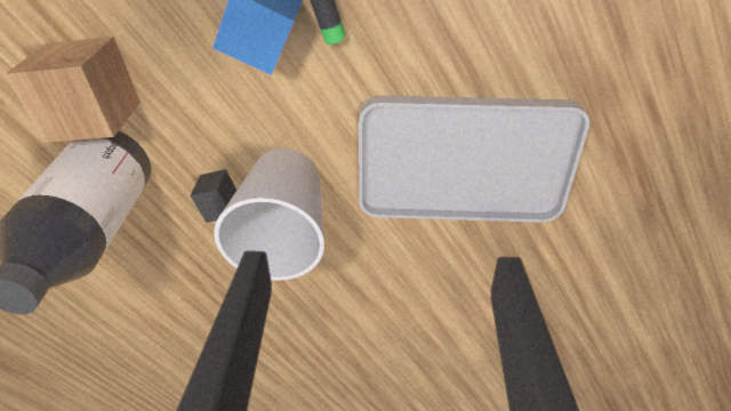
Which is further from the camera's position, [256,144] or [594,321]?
[594,321]

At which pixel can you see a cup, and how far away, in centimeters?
[275,222], 42.2 centimeters

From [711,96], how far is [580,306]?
22.0 centimetres

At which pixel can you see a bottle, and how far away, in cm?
[69,218], 33.3 cm

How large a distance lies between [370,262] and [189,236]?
0.161 m

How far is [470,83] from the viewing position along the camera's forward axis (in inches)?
14.64

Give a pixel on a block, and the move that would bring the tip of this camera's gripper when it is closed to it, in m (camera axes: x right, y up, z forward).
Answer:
[256,31], offset (-0.068, 0.118, 0.187)

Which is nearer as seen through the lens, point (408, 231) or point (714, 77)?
point (714, 77)

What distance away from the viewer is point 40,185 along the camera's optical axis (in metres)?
0.347

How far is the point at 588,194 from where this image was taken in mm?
426

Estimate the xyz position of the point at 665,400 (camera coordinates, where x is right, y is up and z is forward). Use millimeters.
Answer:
(330, -215, 593)

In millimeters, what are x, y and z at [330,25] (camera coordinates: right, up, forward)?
(-22, 112, 336)

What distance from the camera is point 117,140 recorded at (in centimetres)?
39.9

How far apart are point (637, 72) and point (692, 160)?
0.303ft

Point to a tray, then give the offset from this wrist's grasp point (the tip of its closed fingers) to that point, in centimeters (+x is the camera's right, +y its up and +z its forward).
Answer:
[468,156], offset (7.4, 5.3, 27.6)

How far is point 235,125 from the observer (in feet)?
1.311

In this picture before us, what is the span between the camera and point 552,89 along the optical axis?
372 mm

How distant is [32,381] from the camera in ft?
2.040

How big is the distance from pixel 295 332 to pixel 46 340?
27.0cm

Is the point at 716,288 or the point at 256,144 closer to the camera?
the point at 256,144

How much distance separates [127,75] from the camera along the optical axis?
0.375 metres
